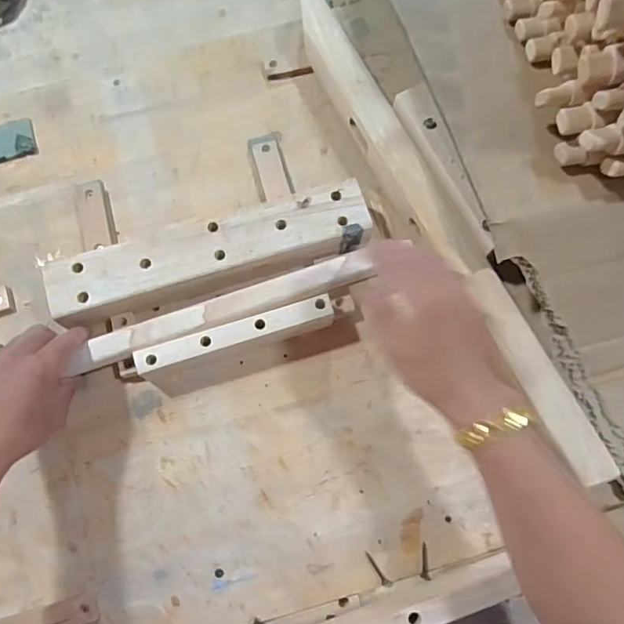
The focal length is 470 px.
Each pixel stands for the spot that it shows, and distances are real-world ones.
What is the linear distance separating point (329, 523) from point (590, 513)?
19.9 cm

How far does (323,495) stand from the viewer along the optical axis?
1.340 ft

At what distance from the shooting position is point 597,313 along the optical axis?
44.7 cm

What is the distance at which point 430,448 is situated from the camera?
42.8 centimetres

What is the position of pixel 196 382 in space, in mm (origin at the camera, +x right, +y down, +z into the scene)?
(-110, 68, 436)

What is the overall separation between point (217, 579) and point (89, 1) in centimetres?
68.3

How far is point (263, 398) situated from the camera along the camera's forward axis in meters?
0.434

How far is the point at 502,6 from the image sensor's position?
51.4 cm

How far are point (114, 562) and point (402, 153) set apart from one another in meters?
0.460

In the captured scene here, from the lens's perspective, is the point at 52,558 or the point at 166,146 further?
the point at 166,146

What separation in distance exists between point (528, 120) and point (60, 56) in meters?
0.523

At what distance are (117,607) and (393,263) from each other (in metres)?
0.367

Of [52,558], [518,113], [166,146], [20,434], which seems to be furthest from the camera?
[166,146]

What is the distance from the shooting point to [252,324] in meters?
0.420

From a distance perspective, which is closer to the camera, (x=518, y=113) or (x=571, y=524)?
(x=571, y=524)

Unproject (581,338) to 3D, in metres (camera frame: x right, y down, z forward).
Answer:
(0.241, 0.027, 0.447)

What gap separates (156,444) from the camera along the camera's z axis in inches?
16.33

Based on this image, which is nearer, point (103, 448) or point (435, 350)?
point (435, 350)

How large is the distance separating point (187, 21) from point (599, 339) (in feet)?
1.876

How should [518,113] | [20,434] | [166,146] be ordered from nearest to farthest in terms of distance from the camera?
[20,434] → [518,113] → [166,146]

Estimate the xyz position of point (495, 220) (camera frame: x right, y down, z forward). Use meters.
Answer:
(0.152, -0.074, 0.426)

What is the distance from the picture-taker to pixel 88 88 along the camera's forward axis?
0.550m

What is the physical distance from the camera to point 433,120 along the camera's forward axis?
1.598 ft
